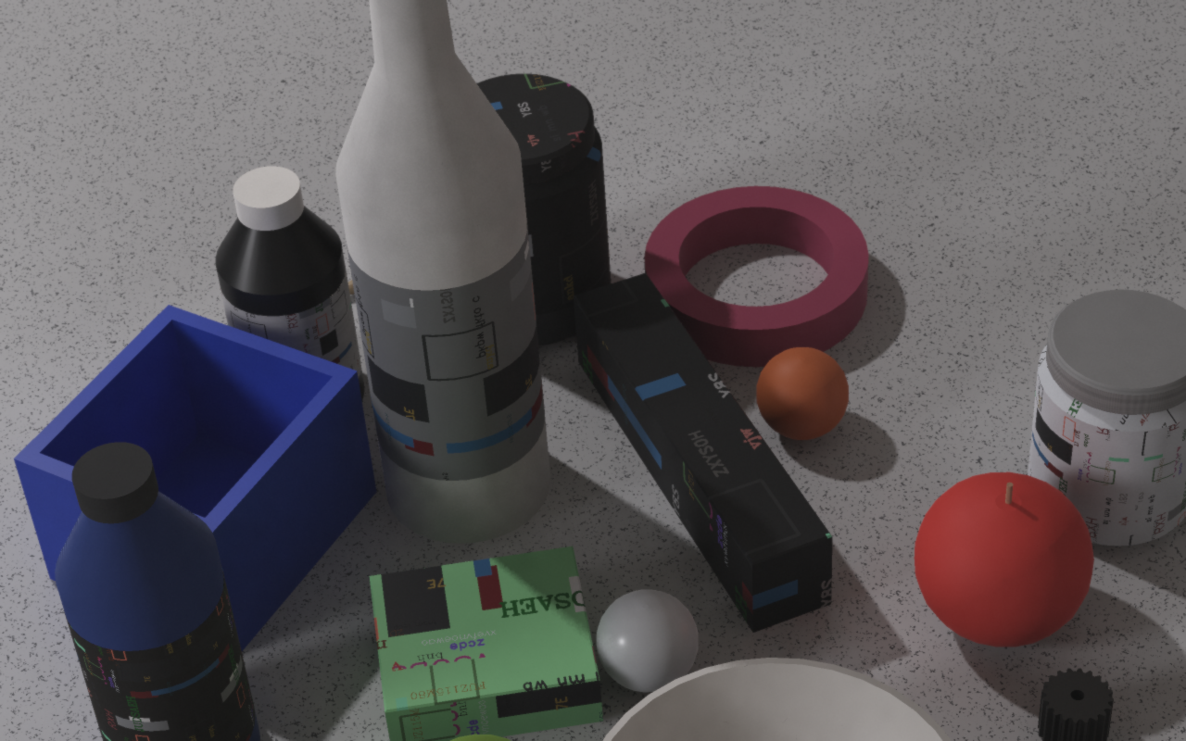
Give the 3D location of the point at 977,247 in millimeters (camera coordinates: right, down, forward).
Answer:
(193, -62, 1222)

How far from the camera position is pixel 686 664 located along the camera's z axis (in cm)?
100.2

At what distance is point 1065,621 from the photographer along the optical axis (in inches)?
39.59

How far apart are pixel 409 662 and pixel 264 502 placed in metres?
0.094

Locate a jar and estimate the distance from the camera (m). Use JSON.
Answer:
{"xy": [1115, 414], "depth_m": 1.014}

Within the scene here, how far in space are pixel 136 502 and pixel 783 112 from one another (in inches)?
20.96

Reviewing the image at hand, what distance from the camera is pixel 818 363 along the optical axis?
110.4 centimetres

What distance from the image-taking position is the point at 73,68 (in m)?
1.382

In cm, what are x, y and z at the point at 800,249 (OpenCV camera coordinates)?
(10.5, -6.1, 122.6)

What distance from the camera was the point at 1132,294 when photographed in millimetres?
1046

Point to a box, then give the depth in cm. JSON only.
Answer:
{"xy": [485, 647], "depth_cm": 100.7}

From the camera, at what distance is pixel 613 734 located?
951 mm

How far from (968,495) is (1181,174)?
0.331 m

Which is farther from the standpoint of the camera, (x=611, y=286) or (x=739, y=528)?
(x=611, y=286)

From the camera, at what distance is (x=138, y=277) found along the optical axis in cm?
124.1

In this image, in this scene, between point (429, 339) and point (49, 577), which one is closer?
point (429, 339)

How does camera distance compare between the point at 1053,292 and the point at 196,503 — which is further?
the point at 1053,292

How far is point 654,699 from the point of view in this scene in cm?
96.3

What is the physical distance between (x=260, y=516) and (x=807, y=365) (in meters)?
0.257
